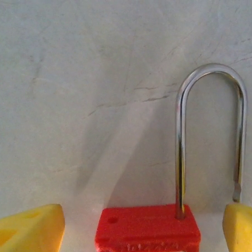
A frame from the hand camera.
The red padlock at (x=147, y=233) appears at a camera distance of 8.0 cm.
